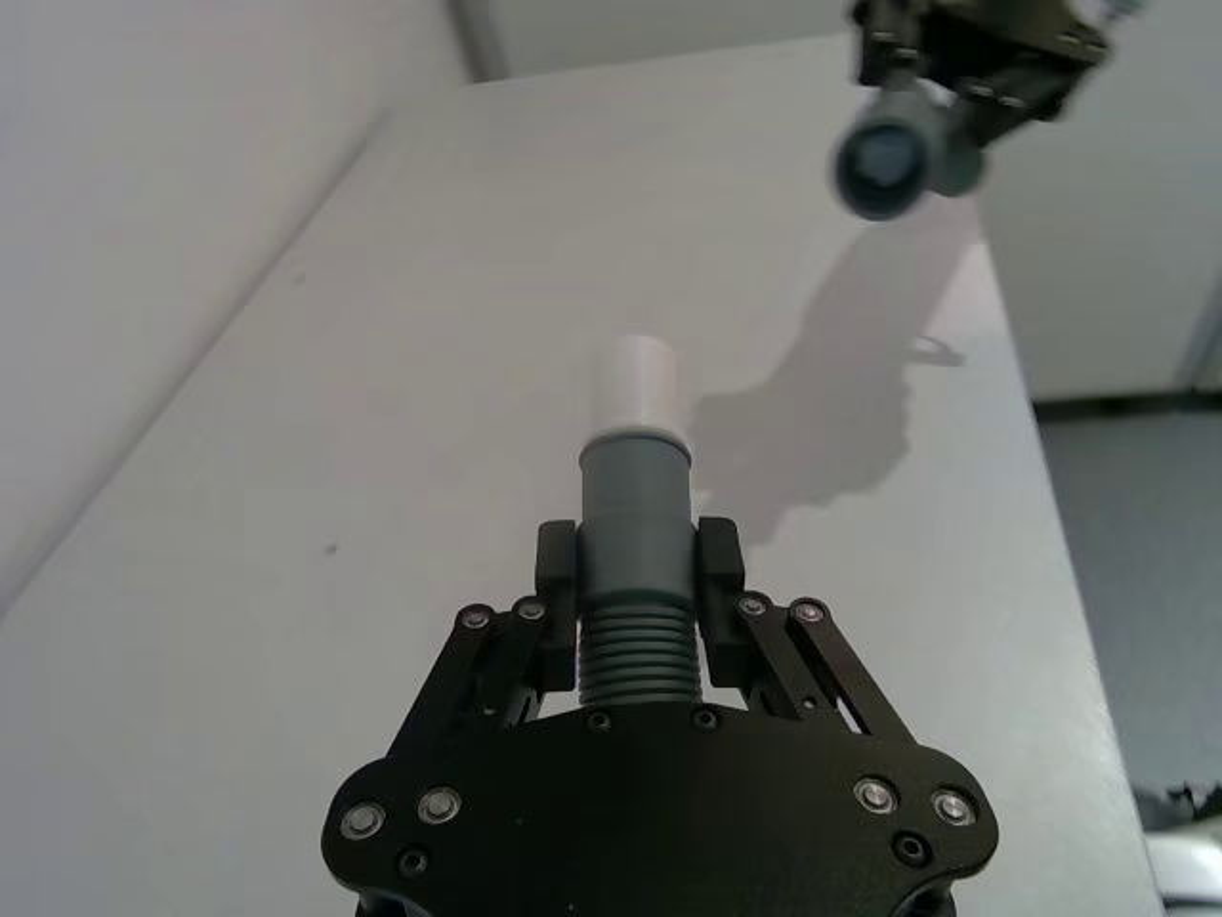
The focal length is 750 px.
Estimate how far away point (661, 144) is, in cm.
67.3
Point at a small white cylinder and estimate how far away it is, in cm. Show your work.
Pixel: (638, 367)
Edges: (594, 387), (676, 387)
Span in pixels = 676 − 594 = 82 px
Actual span ≈ 1.9 cm
Distance = focal length × actual span ÷ span in pixels = 750 × 1.9 ÷ 82 = 17.4 cm
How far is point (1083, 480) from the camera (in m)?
1.191
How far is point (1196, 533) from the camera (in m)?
1.100
